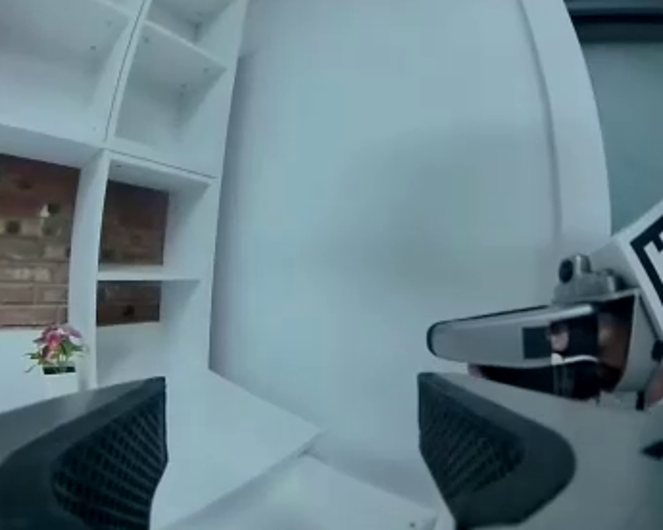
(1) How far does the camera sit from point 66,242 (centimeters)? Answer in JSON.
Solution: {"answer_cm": 62.6}
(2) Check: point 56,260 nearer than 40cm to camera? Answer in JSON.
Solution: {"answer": false}
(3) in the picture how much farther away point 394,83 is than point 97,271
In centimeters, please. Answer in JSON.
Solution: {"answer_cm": 16.4}
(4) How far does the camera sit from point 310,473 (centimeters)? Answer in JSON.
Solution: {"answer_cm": 46.4}
